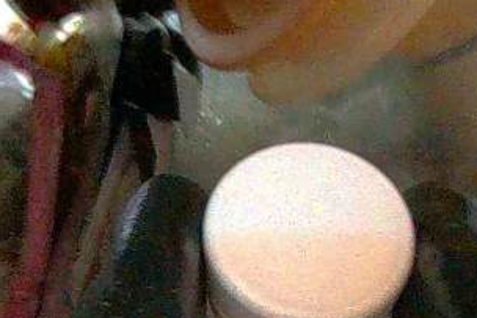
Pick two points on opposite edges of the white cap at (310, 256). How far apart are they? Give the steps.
Actual size ≈ 2.8 cm
Edges: (206, 256), (413, 256)
Size in the image = 413 - 206 = 207 px
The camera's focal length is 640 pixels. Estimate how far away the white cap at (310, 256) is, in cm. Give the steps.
Distance = focal length · actual size / size in the image = 640 · 2.8 / 207 = 8.7 cm
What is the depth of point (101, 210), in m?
0.340
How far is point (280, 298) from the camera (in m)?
0.082
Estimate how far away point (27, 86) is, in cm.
35.3
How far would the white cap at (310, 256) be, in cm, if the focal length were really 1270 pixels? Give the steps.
Distance = focal length · actual size / size in the image = 1270 · 2.8 / 207 = 17.2 cm
